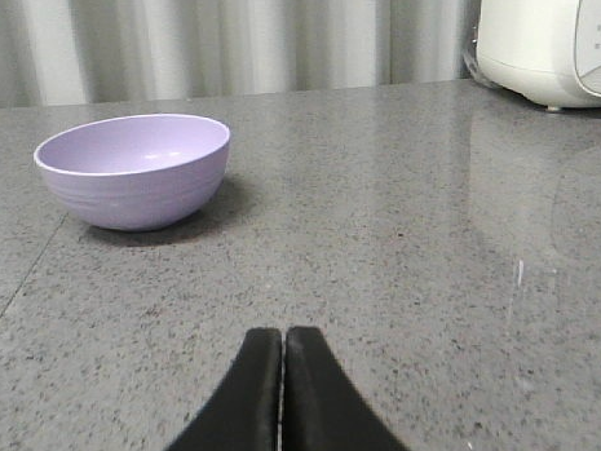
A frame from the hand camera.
In terms of depth, which comes first from the camera: the point at (82, 29) or the point at (481, 292)? -> point at (481, 292)
Checking: how far is the point at (70, 147) from the point at (481, 292) (inches)? Digits only. -> 12.1
closer to camera: the point at (431, 76) or the point at (529, 248)? -> point at (529, 248)
I'd like the distance from the camera to the point at (392, 178). [inches] Digits only. -> 20.1
